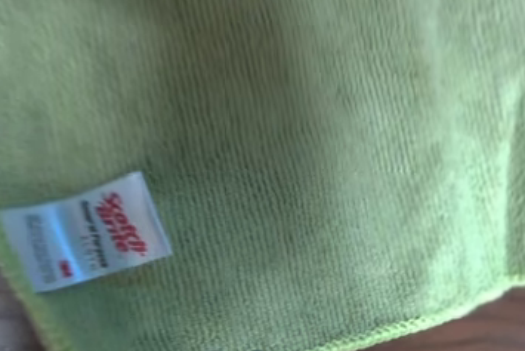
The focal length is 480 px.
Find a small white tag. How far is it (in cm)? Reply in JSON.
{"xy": [85, 236], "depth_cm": 11.4}
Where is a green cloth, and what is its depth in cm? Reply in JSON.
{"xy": [397, 108], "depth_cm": 14.3}
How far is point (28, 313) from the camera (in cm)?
10.7
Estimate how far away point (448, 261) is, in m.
0.142
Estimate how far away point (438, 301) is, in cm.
14.1
